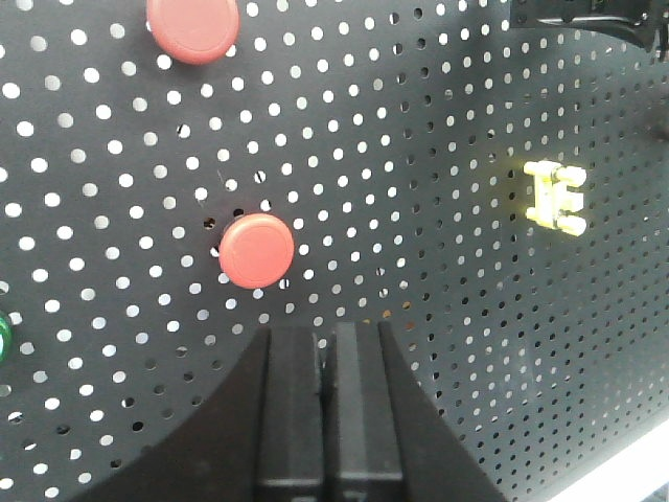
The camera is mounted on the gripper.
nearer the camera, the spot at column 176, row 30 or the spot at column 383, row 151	The spot at column 176, row 30
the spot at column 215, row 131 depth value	250 mm
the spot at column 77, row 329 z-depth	245 mm
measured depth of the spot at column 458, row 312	356 mm
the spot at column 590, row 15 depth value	257 mm
